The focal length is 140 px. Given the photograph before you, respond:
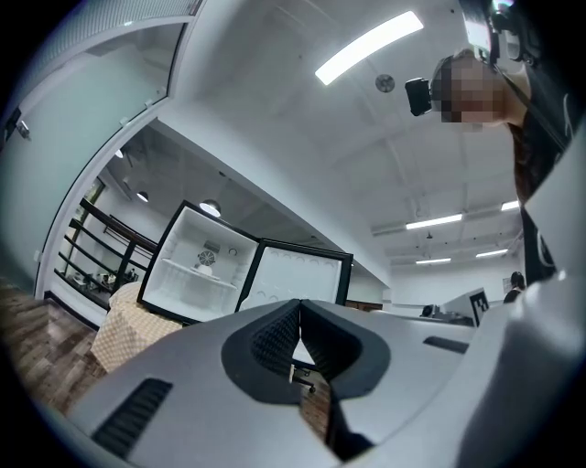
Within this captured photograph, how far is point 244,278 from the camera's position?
0.59m

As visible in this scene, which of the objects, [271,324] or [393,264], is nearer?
[271,324]

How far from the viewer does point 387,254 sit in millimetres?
4902

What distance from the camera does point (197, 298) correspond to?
1.986 ft

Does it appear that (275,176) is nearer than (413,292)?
Yes

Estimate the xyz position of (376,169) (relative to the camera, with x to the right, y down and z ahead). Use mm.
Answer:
(1726, -1359, 2518)

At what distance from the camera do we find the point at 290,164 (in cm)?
225.0

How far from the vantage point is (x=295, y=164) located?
2.31 metres

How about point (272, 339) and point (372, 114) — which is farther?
point (372, 114)

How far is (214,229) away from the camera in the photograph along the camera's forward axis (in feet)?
2.05

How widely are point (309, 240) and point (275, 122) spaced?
3039mm

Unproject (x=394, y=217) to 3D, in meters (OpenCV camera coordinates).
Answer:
(2.781, -0.470, 3.382)

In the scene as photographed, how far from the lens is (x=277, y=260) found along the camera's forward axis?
0.58 meters

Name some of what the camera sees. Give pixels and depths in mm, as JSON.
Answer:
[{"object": "plate", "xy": [204, 268], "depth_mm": 579}]

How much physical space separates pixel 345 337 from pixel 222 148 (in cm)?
205.0

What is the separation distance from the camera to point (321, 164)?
2760mm

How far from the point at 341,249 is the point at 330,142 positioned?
7.088 feet

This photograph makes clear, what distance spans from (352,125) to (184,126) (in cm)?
255.4
